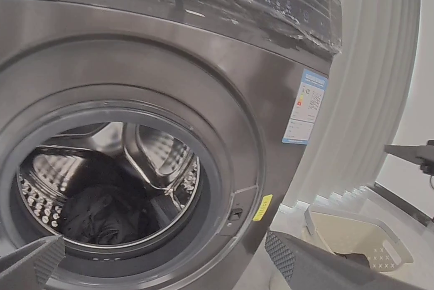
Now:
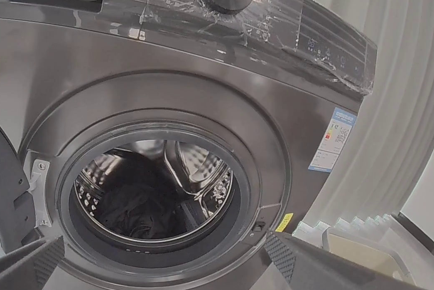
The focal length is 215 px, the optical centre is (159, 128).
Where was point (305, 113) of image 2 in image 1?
[272, 78]
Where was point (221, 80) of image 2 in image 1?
[167, 42]
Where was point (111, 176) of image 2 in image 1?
[73, 181]
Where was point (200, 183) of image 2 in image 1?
[169, 176]
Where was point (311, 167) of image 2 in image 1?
[285, 139]
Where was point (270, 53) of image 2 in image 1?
[221, 6]
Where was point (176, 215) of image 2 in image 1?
[146, 214]
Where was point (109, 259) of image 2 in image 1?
[74, 272]
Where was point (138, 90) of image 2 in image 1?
[67, 64]
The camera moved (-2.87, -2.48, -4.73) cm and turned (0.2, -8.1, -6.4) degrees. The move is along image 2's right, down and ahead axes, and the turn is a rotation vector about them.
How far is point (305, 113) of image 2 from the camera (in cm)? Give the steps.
In image 1: (272, 78)
Lens distortion: too large to triangulate
Depth ≈ 27.1 cm
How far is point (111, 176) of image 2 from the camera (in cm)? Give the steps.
In image 1: (73, 181)
Lens distortion: too large to triangulate
Depth ≈ 64.2 cm
